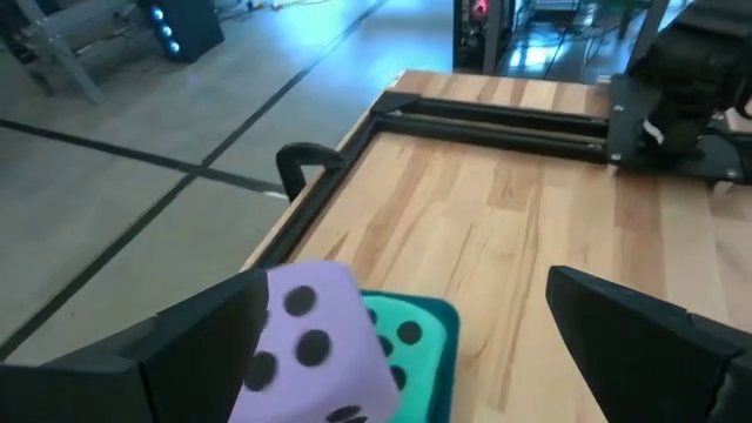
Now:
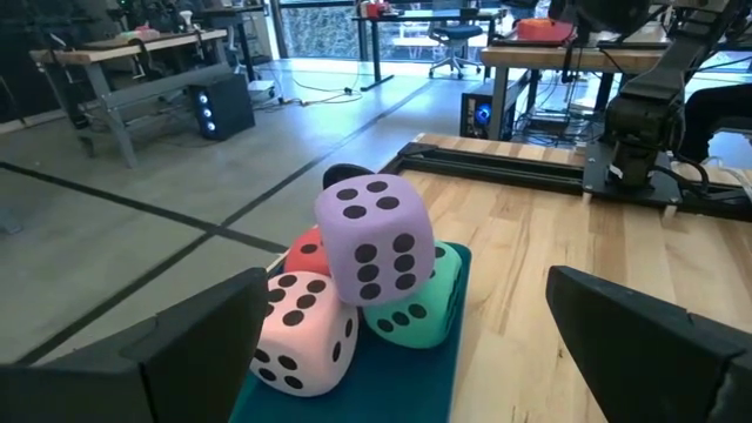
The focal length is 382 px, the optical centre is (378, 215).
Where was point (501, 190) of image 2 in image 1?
[500, 161]
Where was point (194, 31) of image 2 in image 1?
out of view
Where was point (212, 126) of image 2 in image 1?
[175, 46]
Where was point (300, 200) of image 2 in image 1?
[282, 127]
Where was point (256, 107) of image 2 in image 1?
[223, 16]
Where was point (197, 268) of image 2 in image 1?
[184, 215]
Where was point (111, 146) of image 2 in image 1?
[67, 81]
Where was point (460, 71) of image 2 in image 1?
out of view
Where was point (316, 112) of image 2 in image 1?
[291, 16]
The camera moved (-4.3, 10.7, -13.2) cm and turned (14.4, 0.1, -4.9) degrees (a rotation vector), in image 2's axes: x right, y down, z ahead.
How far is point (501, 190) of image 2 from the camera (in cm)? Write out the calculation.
Same point in image 1: (500, 161)
Lens distortion: small
Without the rotation = (500, 161) rotated by (-14.4, -0.1, 4.9) degrees = (499, 268)
Shift in y = 268 - 190 = 78 px
Pixels from centre = 268 - 215 = 53 px
Depth = (focal length × move down - pixels from centre × move ahead) / shift = (382 × 10.7 - 53 × (-13.2)) / 78 = (4087.4 - (-699.6)) / 78 = 4787 / 78 = 61.4 cm
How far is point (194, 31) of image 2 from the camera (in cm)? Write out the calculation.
Same point in image 1: out of view, so can't triangulate
Depth ≈ 330.1 cm
